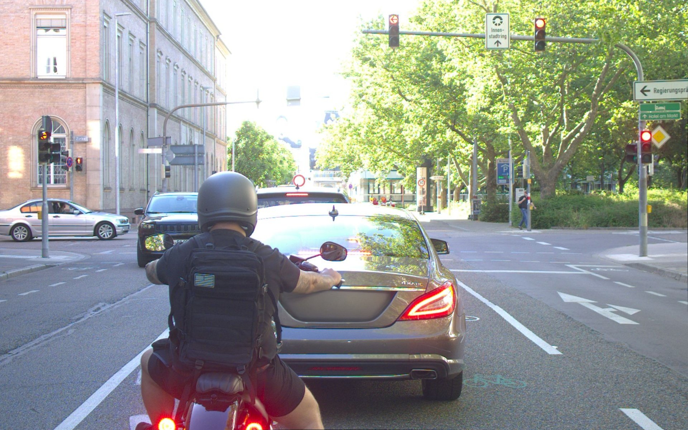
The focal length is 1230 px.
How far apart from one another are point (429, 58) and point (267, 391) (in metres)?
66.1

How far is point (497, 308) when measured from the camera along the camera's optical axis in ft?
53.9

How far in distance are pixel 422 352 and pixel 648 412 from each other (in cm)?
195

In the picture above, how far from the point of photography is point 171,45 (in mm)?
62945

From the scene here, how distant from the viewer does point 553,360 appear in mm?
11413

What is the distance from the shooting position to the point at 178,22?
6647 cm

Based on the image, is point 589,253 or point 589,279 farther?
point 589,253

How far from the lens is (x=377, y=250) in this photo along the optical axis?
8592 mm

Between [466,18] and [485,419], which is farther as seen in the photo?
[466,18]

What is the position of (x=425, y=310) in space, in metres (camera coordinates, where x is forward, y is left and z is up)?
(8.05, -0.55, -0.65)

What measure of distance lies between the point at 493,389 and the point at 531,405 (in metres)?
0.75

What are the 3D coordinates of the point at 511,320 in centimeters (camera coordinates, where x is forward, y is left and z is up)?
(1505, -208, -134)

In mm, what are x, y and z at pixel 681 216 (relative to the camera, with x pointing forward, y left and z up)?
(51843, -14341, -244)

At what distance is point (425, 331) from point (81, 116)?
42.0m

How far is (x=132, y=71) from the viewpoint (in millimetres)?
53850

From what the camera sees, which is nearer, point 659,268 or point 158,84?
point 659,268

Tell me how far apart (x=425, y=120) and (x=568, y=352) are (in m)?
63.8

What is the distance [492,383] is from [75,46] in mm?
41218

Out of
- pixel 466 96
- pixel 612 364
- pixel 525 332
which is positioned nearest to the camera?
pixel 612 364

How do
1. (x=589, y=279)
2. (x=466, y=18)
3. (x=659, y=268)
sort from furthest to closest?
(x=466, y=18)
(x=659, y=268)
(x=589, y=279)

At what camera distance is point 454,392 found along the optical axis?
869 centimetres

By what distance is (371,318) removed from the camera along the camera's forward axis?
7.97 meters

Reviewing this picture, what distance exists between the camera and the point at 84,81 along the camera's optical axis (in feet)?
158
